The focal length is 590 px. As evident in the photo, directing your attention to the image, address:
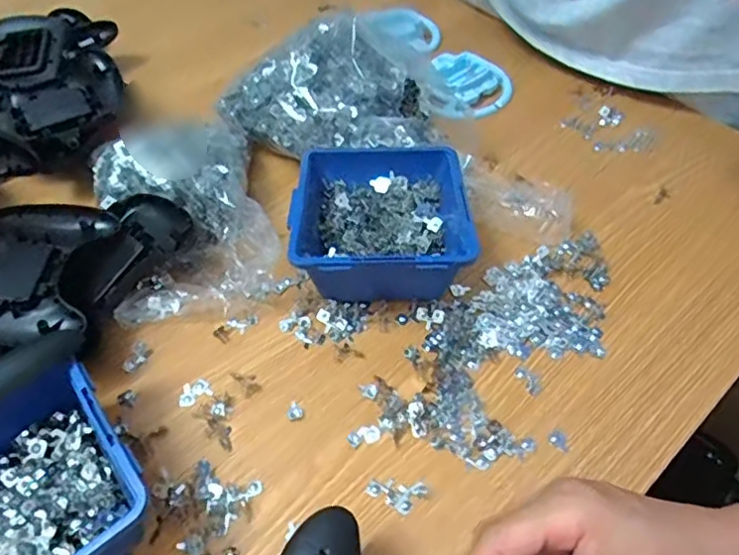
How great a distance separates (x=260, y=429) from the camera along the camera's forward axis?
369 millimetres

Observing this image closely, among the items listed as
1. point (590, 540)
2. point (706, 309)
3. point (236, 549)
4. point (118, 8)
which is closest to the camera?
point (590, 540)

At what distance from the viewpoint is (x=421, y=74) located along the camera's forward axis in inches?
19.62

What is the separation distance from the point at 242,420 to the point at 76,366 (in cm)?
10.3

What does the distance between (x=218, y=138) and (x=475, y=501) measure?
32.8 cm

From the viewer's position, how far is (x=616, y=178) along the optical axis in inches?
20.32

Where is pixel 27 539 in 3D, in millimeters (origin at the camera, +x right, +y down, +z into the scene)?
(-180, 138, 310)

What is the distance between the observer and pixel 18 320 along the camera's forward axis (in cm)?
36.5

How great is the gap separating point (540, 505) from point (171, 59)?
24.24 inches

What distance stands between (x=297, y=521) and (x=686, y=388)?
0.864 feet

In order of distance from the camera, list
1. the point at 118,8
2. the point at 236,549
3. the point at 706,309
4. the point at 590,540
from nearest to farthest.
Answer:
the point at 590,540
the point at 236,549
the point at 706,309
the point at 118,8

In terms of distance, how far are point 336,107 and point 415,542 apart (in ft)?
1.110

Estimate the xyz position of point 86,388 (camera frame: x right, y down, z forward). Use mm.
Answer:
(-151, 59, 314)

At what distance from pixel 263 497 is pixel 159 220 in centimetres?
21.0

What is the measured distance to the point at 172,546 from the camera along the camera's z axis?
1.068 ft

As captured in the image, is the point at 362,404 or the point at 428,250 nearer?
the point at 362,404

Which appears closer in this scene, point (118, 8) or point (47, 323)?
point (47, 323)

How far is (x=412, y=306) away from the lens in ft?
1.387

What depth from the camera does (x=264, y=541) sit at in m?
0.327

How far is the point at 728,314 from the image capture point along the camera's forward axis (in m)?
0.426

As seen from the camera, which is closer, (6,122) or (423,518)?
(423,518)

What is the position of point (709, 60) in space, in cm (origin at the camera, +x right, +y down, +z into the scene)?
(30.4, -19.3, 52.6)

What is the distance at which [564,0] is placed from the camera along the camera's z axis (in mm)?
556
